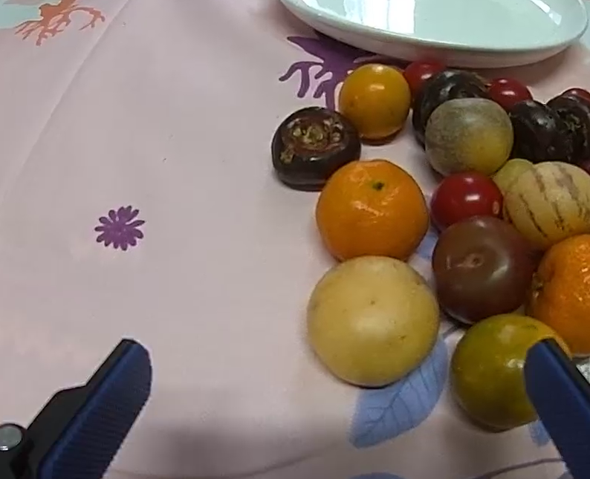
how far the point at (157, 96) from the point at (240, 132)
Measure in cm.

around 7 cm

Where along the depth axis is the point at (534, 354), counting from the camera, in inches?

around 4 in

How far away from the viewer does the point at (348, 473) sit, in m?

around 0.14 m

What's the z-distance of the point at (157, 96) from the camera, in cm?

around 26 cm

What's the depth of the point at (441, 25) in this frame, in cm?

around 30 cm

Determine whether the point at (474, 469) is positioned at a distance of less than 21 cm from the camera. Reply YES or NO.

YES

